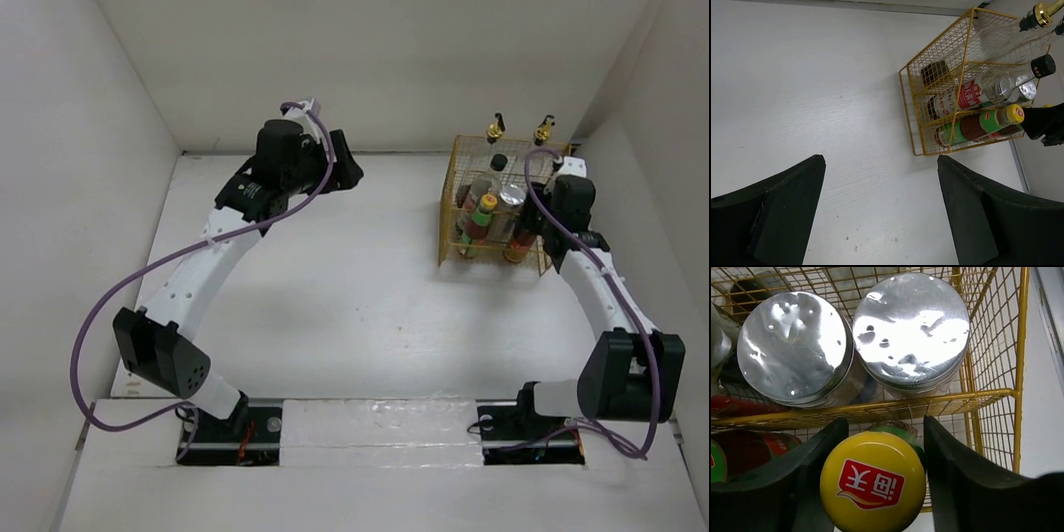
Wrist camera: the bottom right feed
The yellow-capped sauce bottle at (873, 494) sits 0.063 m from the gripper's fingertips.
